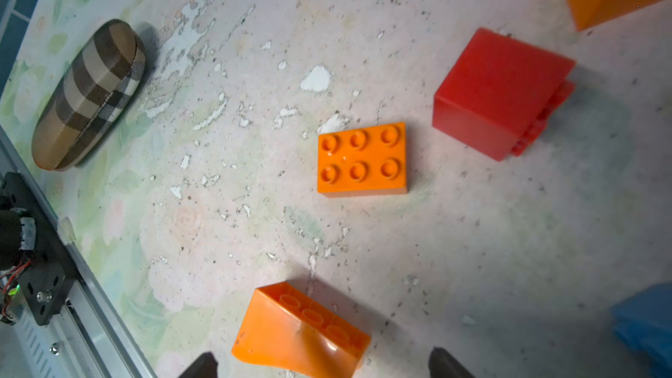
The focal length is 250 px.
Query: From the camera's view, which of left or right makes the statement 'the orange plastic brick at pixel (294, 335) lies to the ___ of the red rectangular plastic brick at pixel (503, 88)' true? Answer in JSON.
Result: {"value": "left"}
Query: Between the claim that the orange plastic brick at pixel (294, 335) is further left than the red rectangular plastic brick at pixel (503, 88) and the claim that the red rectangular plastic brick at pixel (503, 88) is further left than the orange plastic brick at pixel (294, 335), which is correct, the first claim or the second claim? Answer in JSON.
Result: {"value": "the first claim"}
